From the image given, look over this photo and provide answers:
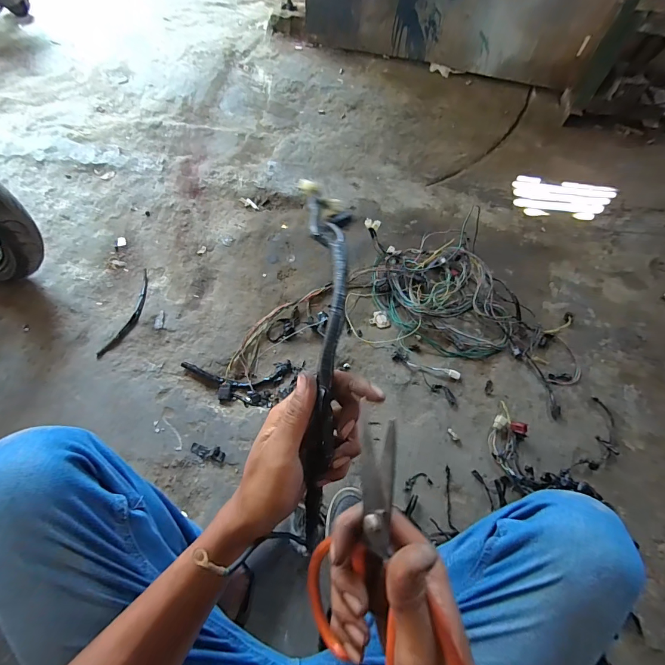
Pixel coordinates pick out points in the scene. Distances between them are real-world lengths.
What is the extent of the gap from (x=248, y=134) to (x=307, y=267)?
0.669m

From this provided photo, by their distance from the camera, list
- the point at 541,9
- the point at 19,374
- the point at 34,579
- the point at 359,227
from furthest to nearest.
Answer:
the point at 541,9 → the point at 359,227 → the point at 19,374 → the point at 34,579

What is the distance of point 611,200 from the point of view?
46.55 inches

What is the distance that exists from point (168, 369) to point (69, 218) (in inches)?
25.80

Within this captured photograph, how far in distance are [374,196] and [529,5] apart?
34.59 inches

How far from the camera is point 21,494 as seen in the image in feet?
0.993

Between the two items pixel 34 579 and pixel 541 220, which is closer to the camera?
pixel 34 579

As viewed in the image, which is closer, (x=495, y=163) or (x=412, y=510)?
(x=412, y=510)

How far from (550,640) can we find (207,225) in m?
1.162

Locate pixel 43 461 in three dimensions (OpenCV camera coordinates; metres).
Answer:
(-0.262, 0.117, 0.321)

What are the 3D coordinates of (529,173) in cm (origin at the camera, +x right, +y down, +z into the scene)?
(68.5, -55.4, 123.3)

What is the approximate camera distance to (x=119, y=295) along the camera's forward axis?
1.001 meters

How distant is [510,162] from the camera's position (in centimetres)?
125.3

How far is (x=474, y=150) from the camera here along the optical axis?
126.7 centimetres

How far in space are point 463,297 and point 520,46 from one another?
1.093m

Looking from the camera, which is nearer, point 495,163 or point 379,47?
point 495,163

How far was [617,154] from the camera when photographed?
1.292 meters

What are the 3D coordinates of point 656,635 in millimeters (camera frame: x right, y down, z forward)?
(600, 561, 656)

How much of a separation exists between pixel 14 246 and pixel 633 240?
1.701 metres

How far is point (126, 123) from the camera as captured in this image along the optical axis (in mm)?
1350

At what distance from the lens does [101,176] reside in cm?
118.6

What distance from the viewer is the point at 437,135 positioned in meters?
1.312

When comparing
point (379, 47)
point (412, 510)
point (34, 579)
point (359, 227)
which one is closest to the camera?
point (34, 579)
